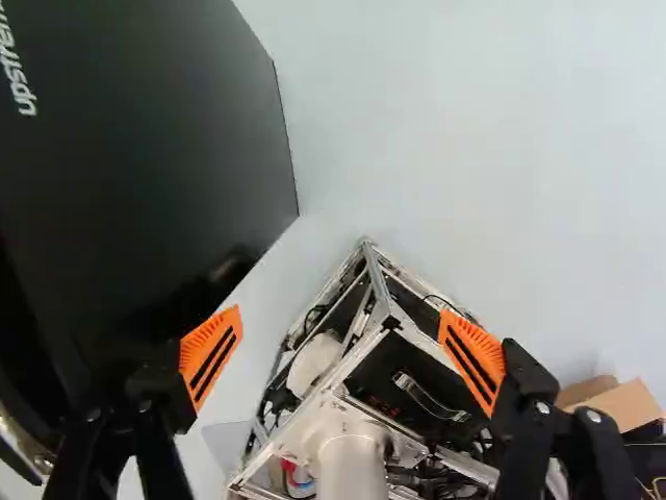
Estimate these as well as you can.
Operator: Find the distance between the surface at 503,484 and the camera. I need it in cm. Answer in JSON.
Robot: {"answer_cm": 8}
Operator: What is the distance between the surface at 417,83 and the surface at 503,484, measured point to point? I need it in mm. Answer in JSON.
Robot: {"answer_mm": 933}
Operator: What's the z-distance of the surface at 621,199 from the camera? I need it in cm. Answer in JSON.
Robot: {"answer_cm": 86}
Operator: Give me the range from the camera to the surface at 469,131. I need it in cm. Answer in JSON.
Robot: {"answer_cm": 80}
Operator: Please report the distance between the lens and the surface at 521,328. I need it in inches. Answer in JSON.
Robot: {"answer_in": 41}
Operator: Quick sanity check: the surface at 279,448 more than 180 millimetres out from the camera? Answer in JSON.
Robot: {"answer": true}
